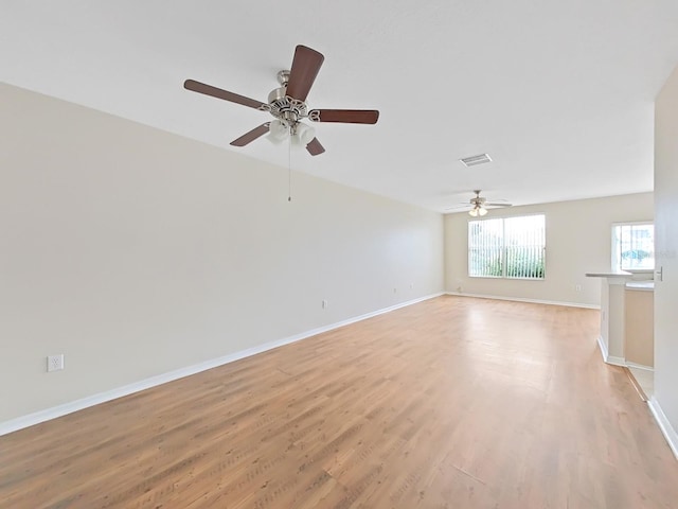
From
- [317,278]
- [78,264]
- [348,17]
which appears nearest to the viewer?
[348,17]

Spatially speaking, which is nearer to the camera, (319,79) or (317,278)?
(319,79)

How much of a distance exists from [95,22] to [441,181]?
14.4ft

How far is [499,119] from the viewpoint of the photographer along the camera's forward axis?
8.22ft

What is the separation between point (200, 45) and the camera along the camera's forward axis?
164 cm

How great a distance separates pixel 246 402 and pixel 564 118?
3.76m

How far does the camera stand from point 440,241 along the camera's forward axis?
8.15 metres

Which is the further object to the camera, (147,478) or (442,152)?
(442,152)

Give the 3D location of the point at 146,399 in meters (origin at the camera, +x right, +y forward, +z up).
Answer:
(-1.70, 2.46, -1.28)

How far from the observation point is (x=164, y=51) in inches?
66.6

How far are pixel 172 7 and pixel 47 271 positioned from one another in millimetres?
2147

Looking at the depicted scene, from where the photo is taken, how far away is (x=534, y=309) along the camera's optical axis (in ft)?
19.8

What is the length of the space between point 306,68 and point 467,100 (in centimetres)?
142

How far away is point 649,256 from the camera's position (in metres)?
5.47

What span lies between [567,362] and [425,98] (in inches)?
128

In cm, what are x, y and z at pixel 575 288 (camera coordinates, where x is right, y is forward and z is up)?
(535, 629, -78)

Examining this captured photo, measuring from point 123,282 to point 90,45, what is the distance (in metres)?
1.81

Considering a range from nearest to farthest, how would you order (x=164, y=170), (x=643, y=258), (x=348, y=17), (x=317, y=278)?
1. (x=348, y=17)
2. (x=164, y=170)
3. (x=317, y=278)
4. (x=643, y=258)

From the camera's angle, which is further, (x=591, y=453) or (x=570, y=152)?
(x=570, y=152)

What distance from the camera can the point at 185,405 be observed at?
92.7 inches

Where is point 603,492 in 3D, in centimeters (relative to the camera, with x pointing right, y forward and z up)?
(139, 146, -125)

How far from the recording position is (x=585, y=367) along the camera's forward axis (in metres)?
3.02

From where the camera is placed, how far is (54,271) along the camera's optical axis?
221 cm
